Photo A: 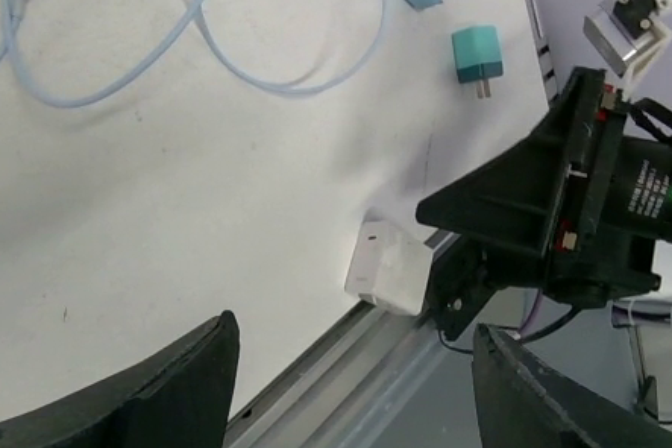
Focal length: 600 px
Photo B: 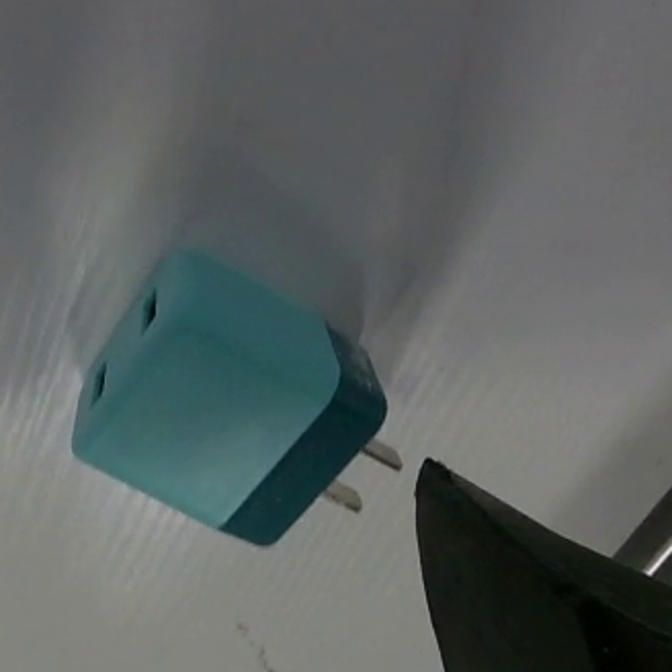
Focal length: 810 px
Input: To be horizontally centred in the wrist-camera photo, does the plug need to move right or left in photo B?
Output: right
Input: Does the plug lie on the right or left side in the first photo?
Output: right
